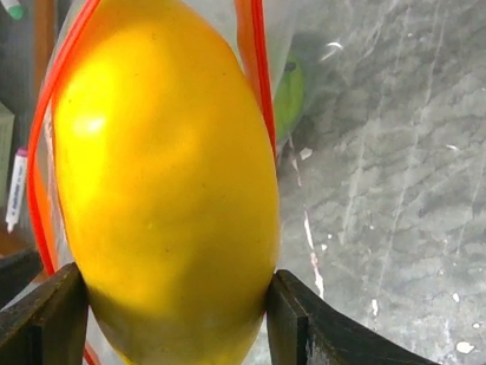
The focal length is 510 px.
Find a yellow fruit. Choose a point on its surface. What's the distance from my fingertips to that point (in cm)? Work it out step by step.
Where the fingertips would meet: at (180, 284), depth ≈ 14.9 cm
Yellow fruit: at (164, 160), depth ≈ 9.9 cm
Forward = object depth − fingertip depth = 9.9 − 14.9 = -5.0 cm
Right of the fingertips ≈ -0.1 cm
Down from the fingertips ≈ -3.0 cm
Distance = √(forward² + right² + down²) = √((-5.0)² + (-0.1)² + (-3.0)²) = 5.8 cm
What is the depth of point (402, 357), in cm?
8.1
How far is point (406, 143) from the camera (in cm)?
27.5
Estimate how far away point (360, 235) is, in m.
0.306
